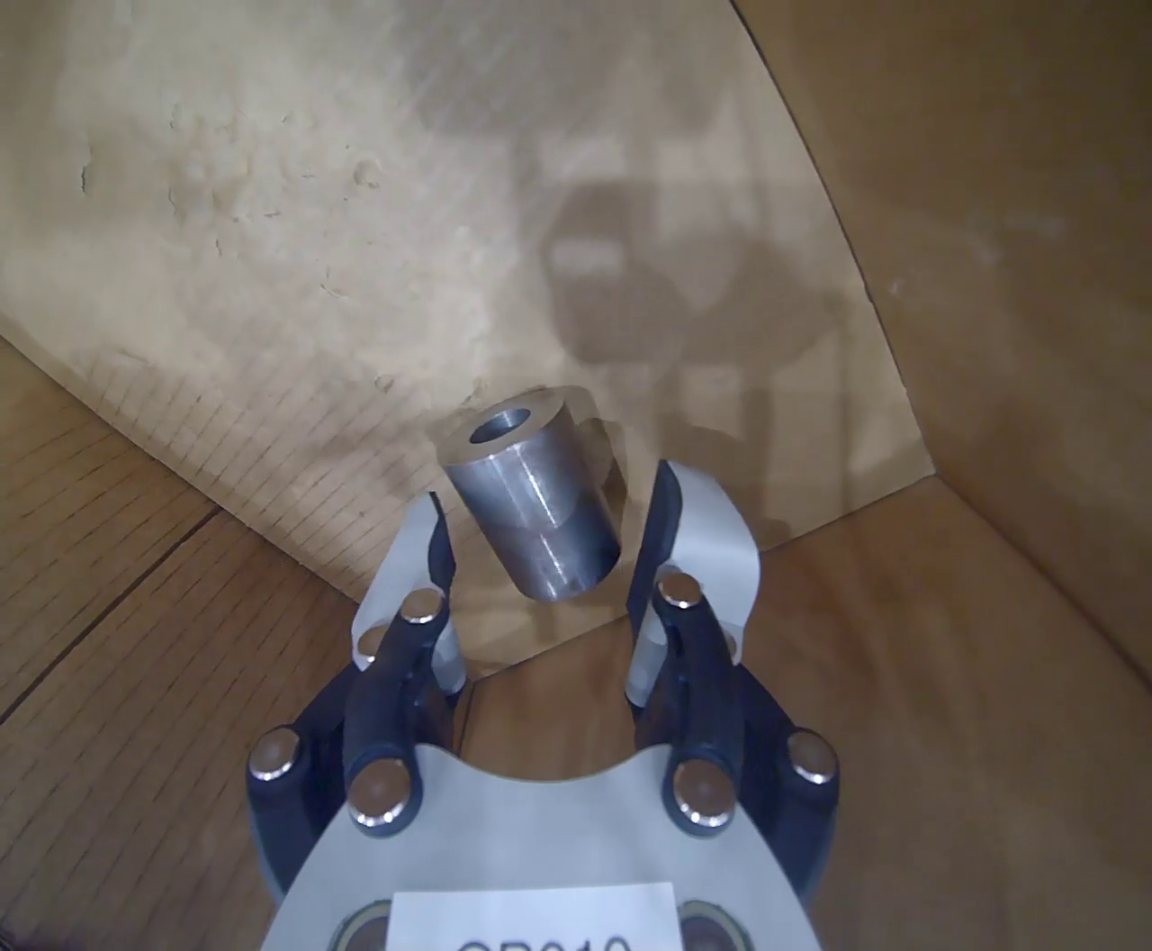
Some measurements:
What is the true length of the grey metal cylinder, not its size in pixels?
[A] 0.06m
[B] 0.02m
[C] 0.03m
[D] 0.10m
A

Tell me the width of the grey metal cylinder in the real world.
[A] 0.11m
[B] 0.06m
[C] 0.03m
C

Report the point-to-point distance between the box at pixel column 271, row 224 and the grey metal cylinder at pixel column 528, row 478.
[A] 0.10m
[B] 0.15m
A

Find the depth of the grey metal cylinder.
[A] 0.19m
[B] 0.11m
B

